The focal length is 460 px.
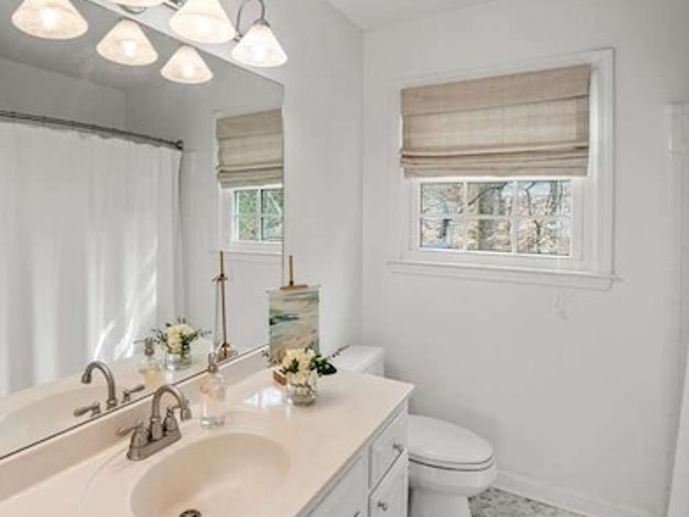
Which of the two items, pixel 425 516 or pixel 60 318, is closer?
pixel 60 318

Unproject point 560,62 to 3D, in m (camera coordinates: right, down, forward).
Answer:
(1.00, -0.93, 2.19)

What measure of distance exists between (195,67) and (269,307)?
923 millimetres

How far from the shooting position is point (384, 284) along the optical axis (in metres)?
2.64

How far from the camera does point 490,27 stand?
7.50 feet

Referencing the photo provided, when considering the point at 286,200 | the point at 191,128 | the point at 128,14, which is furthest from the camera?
the point at 286,200

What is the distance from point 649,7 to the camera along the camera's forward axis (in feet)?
6.66

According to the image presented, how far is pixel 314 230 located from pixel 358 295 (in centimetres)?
64

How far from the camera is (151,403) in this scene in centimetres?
122

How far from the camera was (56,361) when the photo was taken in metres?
1.08

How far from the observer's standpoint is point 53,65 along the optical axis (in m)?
1.03

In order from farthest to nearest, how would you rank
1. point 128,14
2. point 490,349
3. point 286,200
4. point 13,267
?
1. point 490,349
2. point 286,200
3. point 128,14
4. point 13,267

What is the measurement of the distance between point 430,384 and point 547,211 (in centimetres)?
108

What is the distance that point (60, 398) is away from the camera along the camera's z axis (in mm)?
1082

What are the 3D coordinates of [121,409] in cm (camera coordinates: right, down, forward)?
(-60, 40, 120)

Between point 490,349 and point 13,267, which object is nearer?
point 13,267

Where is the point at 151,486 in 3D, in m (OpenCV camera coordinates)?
(-0.46, 0.53, 1.07)

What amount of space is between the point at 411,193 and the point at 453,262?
435 millimetres

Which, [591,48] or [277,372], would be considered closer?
[277,372]

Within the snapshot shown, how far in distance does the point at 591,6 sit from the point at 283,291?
1893 millimetres

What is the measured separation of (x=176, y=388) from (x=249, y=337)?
40cm

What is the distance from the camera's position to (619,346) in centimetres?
221

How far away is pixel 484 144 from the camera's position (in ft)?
7.62
